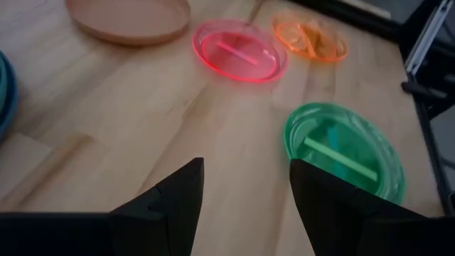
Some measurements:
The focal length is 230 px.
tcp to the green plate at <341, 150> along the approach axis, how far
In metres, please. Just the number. 0.170
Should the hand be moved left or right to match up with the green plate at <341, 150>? right
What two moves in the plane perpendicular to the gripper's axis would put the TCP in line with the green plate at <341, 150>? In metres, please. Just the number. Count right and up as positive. [0.132, -0.068]
